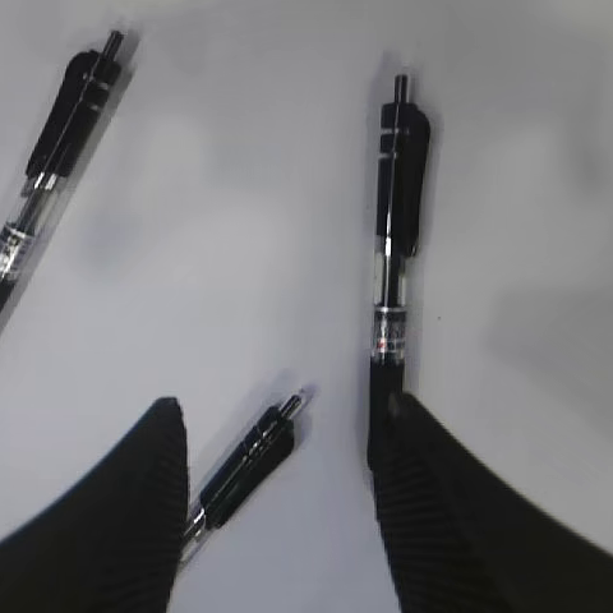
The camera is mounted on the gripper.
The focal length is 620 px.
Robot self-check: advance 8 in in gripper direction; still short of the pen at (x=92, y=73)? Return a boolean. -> False
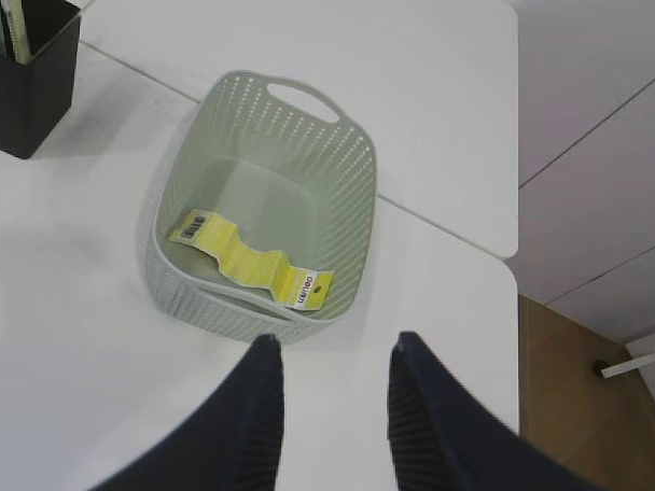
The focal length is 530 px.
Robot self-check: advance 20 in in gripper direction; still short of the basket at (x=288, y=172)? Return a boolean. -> False
